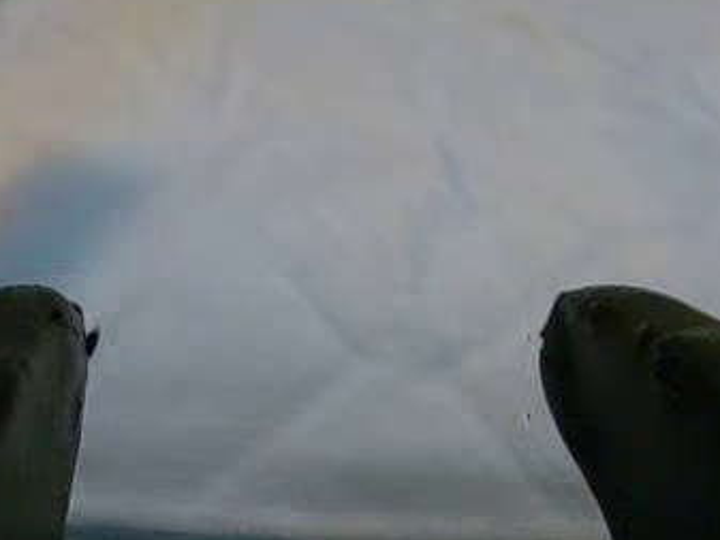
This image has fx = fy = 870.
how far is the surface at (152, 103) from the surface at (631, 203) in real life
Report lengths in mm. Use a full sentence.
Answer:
The 3D distance between the surface at (631, 203) and the surface at (152, 103) comes to 254 millimetres.
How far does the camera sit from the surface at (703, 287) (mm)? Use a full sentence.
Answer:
The distance between the lens and the surface at (703, 287) is 362 millimetres.
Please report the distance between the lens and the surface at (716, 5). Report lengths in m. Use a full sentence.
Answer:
From the viewpoint of this photo, the surface at (716, 5) is 0.555 metres away.
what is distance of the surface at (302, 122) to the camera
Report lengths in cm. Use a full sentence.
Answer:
Relative to the camera, the surface at (302, 122) sits at a depth of 45.5 centimetres.
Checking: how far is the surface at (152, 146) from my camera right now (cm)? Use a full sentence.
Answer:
The surface at (152, 146) has a depth from the camera of 43.8 centimetres.
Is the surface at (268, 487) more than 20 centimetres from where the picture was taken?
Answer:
Yes
